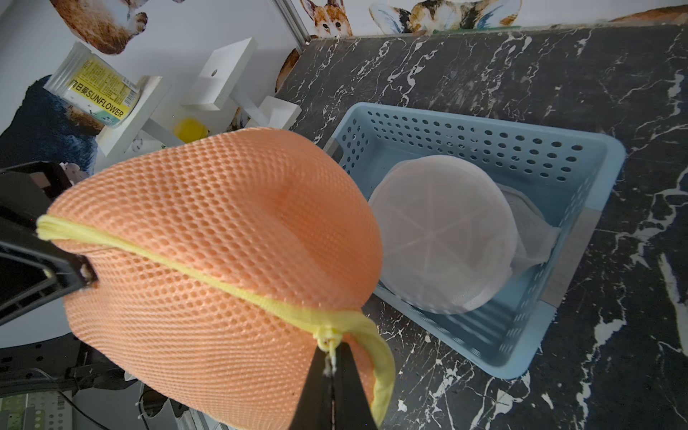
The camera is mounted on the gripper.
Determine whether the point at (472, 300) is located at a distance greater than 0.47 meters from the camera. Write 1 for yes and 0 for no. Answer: 0
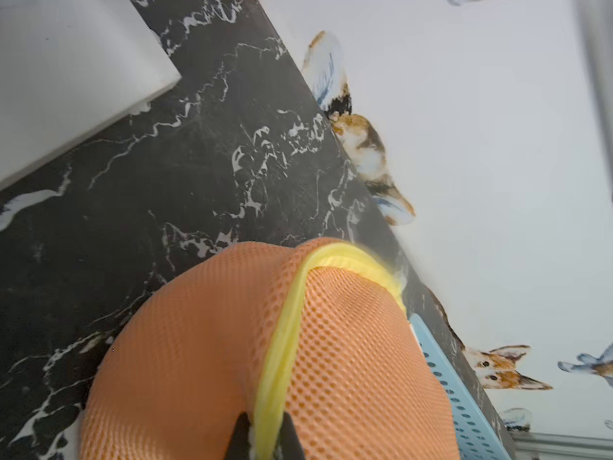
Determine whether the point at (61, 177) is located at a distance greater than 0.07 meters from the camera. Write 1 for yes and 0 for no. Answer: 1
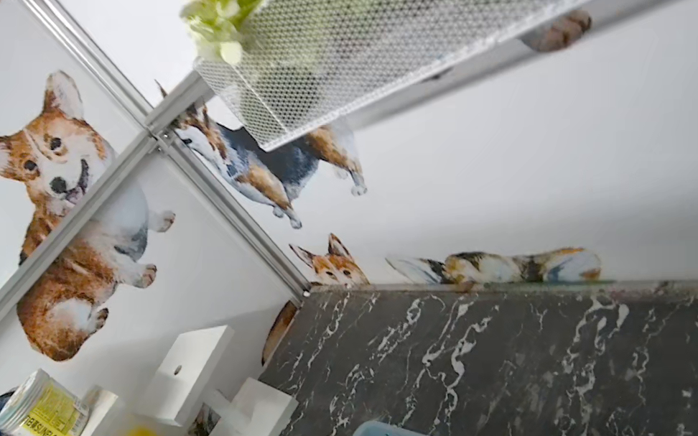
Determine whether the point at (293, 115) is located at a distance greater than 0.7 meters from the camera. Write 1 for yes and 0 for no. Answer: 0
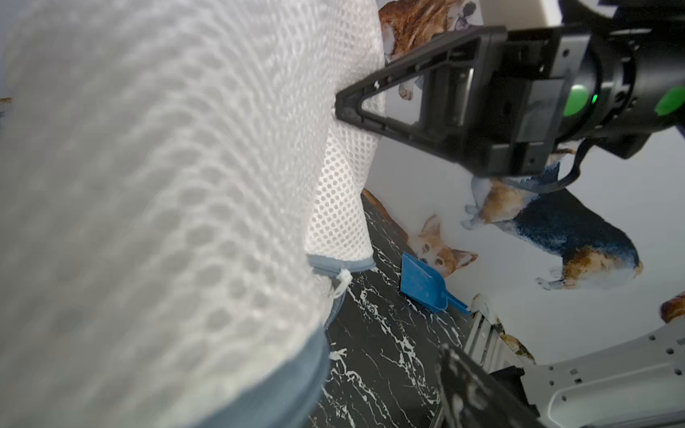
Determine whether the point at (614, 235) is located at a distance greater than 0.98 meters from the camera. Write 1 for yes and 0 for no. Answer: 0
